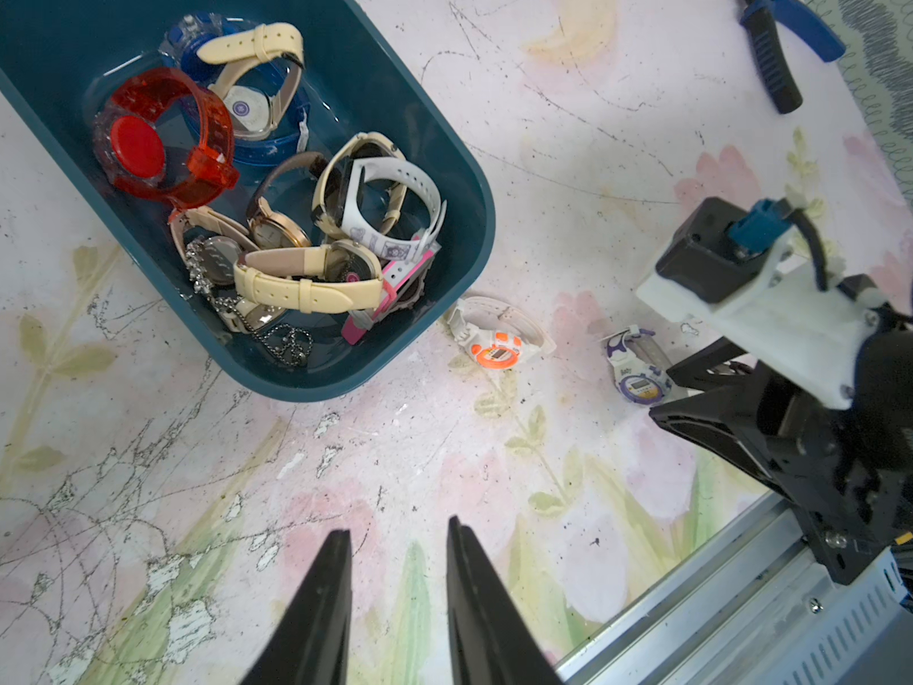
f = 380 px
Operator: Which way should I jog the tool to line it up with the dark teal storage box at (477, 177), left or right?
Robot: Right, no doubt.
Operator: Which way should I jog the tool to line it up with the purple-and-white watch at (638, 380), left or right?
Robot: Right, no doubt.
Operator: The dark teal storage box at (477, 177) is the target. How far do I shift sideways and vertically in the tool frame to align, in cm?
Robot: The alignment correction needed for the dark teal storage box at (477, 177) in the gripper's frame is 4.2 centimeters right and 6.4 centimeters up.
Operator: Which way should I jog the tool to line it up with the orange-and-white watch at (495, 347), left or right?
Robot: Right, no doubt.
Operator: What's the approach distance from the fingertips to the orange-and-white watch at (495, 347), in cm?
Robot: 14.5 centimeters from the fingertips.
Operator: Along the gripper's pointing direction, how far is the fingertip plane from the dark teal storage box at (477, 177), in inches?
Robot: Roughly 6.3 inches ahead of the tips.
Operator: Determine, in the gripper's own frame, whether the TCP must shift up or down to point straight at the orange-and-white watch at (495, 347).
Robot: In the gripper frame, pointing straight at the orange-and-white watch at (495, 347) requires the gripper to move down.
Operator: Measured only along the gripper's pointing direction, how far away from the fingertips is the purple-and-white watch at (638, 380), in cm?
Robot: Roughly 16.3 centimeters ahead of the tips.
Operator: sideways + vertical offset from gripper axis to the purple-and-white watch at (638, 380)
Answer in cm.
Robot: It's 16.7 centimeters right and 6.0 centimeters down in the gripper's frame.
